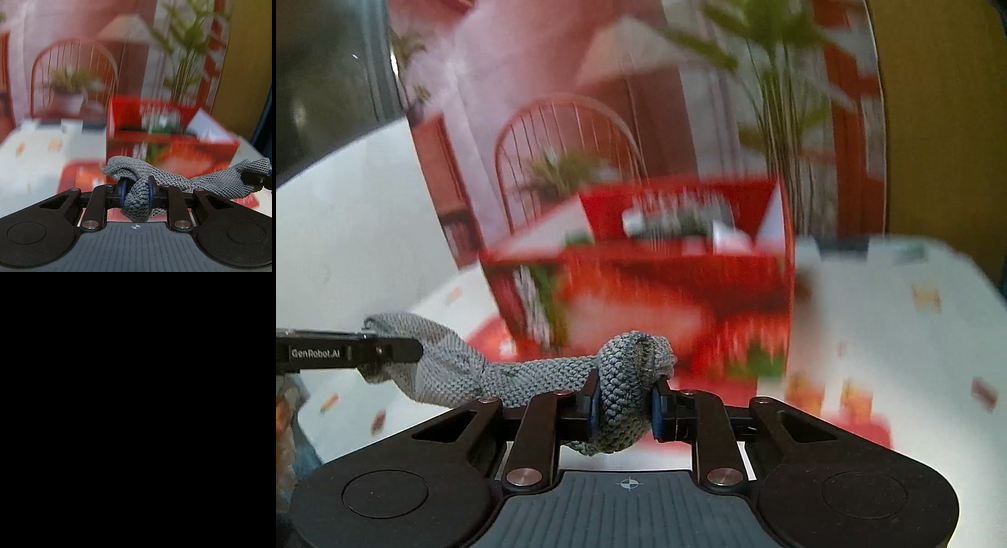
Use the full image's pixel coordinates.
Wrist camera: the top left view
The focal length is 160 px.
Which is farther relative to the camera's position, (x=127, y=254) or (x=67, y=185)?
(x=67, y=185)

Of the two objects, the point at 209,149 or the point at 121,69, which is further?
the point at 121,69

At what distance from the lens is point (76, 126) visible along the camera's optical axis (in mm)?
545

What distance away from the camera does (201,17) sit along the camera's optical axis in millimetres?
520

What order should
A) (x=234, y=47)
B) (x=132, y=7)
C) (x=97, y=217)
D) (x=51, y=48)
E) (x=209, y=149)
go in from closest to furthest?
(x=97, y=217) → (x=209, y=149) → (x=132, y=7) → (x=51, y=48) → (x=234, y=47)

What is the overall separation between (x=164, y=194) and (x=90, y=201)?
0.049 meters

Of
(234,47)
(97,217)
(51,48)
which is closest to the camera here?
(97,217)

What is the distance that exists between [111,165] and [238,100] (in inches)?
31.64

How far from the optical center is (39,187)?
283mm

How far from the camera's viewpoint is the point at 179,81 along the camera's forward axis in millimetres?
681

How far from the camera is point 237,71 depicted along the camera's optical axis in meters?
0.626

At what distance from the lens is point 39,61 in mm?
535

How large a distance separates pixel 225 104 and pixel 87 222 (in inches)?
33.83

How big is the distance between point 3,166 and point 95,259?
1.440ft

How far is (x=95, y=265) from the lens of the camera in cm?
3.6

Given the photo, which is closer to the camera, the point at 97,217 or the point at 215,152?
the point at 97,217

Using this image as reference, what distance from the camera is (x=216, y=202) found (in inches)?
3.07

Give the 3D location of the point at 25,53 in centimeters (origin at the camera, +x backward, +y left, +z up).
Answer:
(-49.5, 49.3, 37.4)

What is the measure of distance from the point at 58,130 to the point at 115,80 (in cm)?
31.9

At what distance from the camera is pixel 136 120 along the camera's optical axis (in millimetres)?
496

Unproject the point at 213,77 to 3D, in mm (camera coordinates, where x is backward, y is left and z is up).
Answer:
(-680, -387, 299)

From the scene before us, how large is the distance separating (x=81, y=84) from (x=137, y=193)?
0.620 meters

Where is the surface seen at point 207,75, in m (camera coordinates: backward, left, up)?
(-0.674, -0.350, 0.303)
